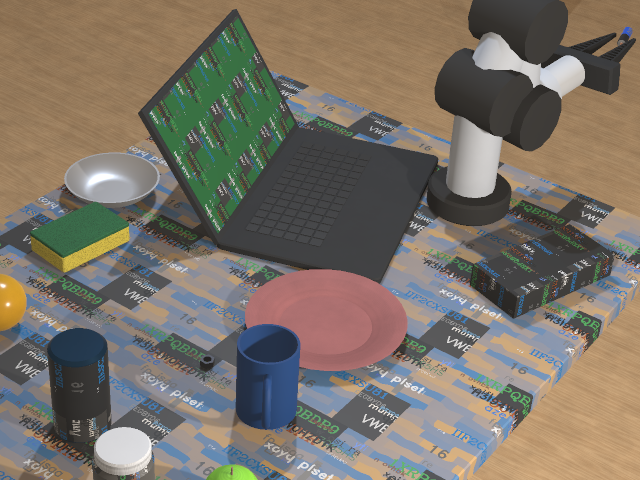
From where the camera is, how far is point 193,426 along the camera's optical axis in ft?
4.944

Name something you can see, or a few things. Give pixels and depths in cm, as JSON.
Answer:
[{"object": "plate", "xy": [332, 317], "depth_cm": 168.2}, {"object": "sponge", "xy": [79, 236], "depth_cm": 175.4}]

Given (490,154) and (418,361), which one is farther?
(490,154)

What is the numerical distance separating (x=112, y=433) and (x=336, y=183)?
2.363 feet

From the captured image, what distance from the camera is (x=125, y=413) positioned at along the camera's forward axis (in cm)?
151.9

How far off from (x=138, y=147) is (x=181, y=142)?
10.14 inches

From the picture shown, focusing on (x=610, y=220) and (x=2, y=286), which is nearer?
(x=2, y=286)

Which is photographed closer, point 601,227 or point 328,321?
point 328,321

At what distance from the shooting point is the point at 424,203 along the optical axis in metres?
1.925

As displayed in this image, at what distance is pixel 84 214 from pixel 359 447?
556mm

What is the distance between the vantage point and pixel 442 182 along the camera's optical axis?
191.0 cm

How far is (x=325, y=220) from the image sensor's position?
185.0cm

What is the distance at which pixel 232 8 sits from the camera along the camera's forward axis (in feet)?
13.473

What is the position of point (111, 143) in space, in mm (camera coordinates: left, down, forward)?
(548, -253, 3390)

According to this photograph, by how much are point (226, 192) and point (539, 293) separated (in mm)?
464

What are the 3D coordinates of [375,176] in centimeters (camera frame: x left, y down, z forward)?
(-8.4, -9.6, 195.7)

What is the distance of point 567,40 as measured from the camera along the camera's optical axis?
4.046 m

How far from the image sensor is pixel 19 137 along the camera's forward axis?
11.120ft
